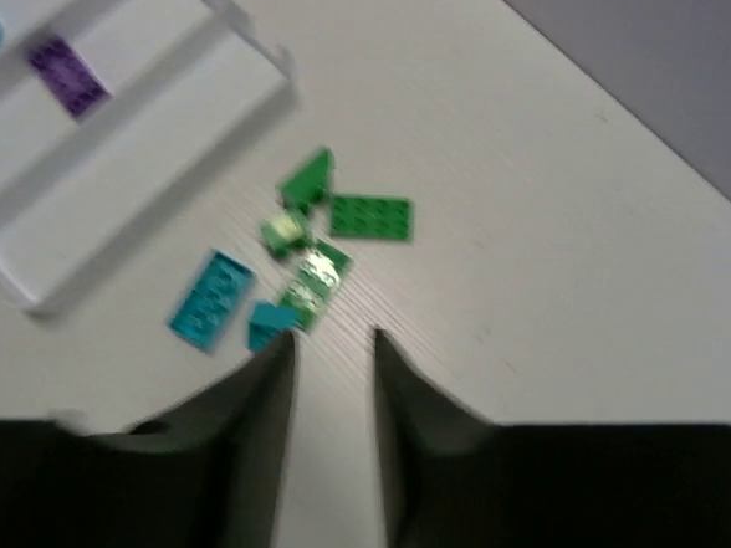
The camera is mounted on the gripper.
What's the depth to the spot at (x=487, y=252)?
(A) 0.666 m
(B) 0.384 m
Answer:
B
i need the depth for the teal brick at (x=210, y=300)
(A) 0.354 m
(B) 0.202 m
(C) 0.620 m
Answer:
A
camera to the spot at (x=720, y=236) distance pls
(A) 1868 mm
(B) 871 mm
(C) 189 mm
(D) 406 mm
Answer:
D
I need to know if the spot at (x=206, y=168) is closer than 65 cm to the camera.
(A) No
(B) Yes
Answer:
B
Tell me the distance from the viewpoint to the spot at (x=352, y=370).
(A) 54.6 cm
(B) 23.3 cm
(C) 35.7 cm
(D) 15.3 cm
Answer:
C
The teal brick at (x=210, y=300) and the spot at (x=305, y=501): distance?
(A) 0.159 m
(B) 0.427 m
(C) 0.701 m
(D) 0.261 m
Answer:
A
